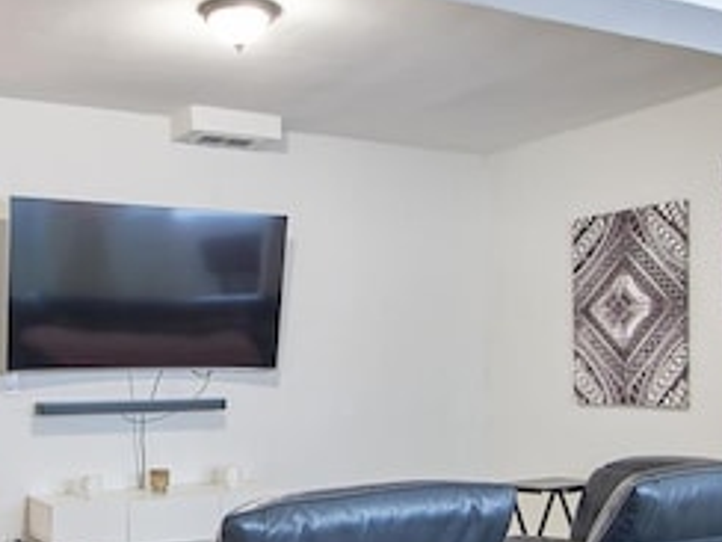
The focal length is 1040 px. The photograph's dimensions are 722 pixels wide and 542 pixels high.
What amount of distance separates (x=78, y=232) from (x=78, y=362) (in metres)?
0.65

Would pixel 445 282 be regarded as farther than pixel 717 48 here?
Yes

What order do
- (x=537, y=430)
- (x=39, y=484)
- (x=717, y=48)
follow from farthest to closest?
(x=537, y=430) > (x=39, y=484) > (x=717, y=48)

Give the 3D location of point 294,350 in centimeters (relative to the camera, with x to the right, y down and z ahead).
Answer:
(-39, 47, 597)

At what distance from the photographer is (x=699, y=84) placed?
5.02 m

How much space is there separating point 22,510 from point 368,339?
7.35 ft

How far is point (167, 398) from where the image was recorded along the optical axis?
18.2 ft

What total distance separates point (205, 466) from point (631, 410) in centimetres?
231

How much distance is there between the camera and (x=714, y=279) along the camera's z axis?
5002 millimetres

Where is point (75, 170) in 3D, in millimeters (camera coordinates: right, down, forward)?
(-1468, -505, 5354)

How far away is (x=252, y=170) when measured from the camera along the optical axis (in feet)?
19.3

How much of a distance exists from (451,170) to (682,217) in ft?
5.75

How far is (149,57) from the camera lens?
4.55m

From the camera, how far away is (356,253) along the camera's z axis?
20.4 feet

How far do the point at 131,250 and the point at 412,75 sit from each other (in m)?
1.66

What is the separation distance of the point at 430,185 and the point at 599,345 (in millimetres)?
1513

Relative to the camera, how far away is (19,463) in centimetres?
511

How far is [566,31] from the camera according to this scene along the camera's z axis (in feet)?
13.8

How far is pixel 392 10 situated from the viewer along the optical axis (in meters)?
3.98

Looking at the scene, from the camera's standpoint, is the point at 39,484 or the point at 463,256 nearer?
the point at 39,484

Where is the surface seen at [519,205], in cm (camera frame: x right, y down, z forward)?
(95, -38, 639)

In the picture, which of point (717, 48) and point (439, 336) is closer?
point (717, 48)

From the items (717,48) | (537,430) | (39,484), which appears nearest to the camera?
(717,48)
